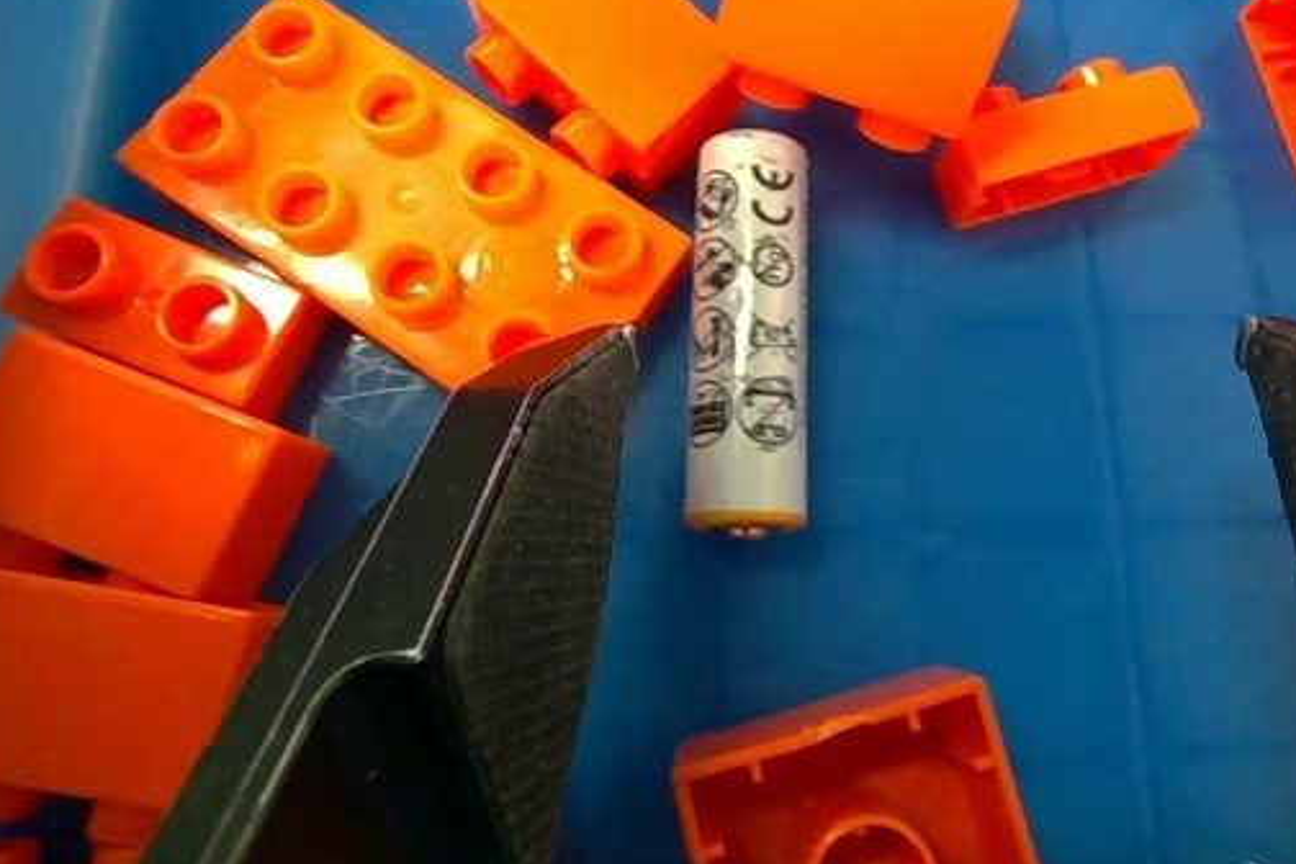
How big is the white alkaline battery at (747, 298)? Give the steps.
Actual span ≈ 4.8 cm
Edge pixels: (747, 132), (747, 533)
Apparent span = 533 − 132 = 401 px
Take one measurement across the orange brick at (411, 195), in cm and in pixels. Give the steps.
Actual span ≈ 3.0 cm
Edge pixels: (336, 311), (474, 100)
Apparent span = √((474 − 336)² + (311 − 100)²) = 252 px
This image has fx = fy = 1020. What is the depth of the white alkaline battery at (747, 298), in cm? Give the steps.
Distance from the camera = focal length × actual span ÷ apparent span = 1020 × 4.8 ÷ 401 = 12.2 cm
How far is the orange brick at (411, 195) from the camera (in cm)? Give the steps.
Distance from the camera = focal length × actual span ÷ apparent span = 1020 × 3.0 ÷ 252 = 12.1 cm
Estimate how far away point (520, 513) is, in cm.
7.0
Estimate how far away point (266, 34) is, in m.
0.12
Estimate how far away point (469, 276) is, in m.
0.12
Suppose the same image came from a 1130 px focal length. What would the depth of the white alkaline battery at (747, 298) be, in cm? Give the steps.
Distance from the camera = focal length × actual span ÷ apparent span = 1130 × 4.8 ÷ 401 = 13.5 cm
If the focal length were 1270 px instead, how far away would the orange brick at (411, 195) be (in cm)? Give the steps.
Distance from the camera = focal length × actual span ÷ apparent span = 1270 × 3.0 ÷ 252 = 15.1 cm
